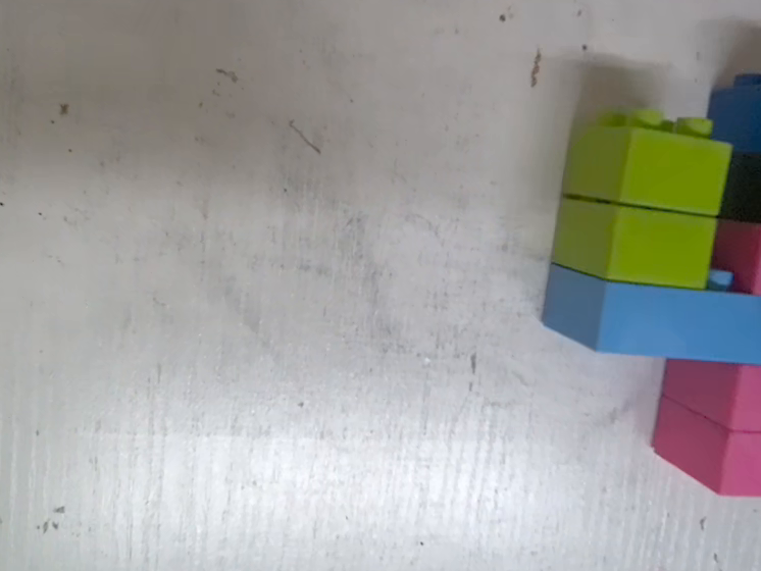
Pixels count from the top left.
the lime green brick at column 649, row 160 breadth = 2.6 cm
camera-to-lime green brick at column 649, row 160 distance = 19.0 cm
